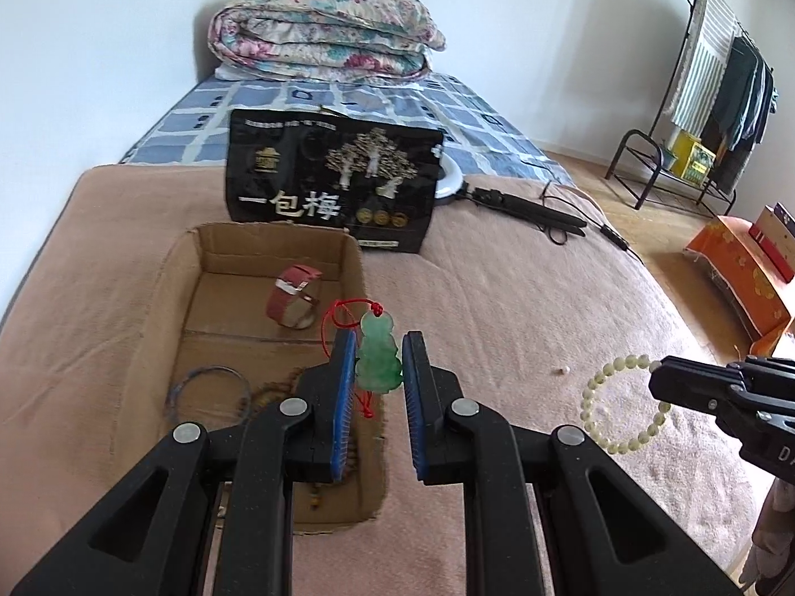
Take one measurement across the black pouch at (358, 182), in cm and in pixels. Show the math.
Actual size ≈ 22.9 cm
Edges: (226, 163), (434, 193)
Size in the image = √((434 − 226)² + (193 − 163)²) = 210 px
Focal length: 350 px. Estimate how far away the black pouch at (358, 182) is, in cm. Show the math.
Depth = focal length × actual size / size in the image = 350 × 22.9 / 210 = 38.2 cm
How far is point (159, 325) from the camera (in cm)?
23.6
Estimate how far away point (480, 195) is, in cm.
52.8
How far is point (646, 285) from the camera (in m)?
0.46
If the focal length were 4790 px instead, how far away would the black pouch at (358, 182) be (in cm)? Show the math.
Depth = focal length × actual size / size in the image = 4790 × 22.9 / 210 = 522.3 cm
